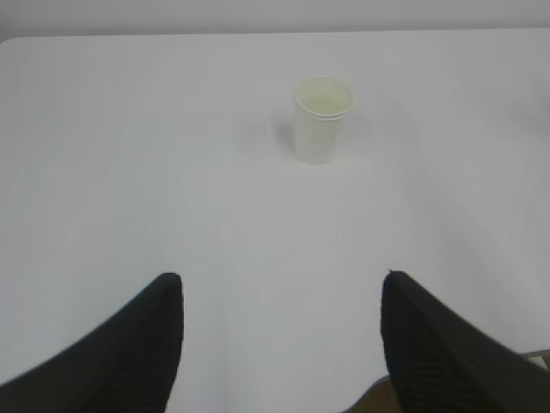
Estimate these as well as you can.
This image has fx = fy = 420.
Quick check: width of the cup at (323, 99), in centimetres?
5.4
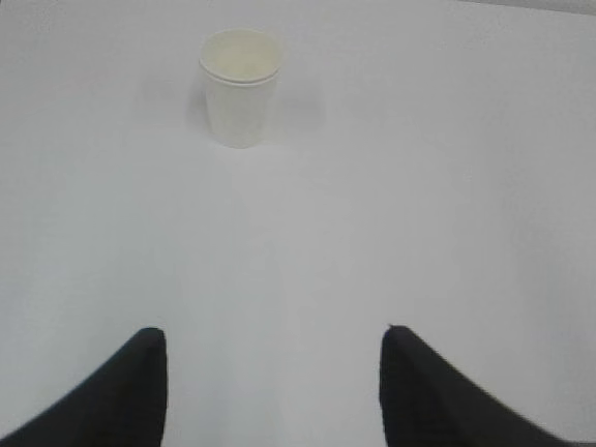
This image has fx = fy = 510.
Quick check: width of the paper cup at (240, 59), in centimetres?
5.9
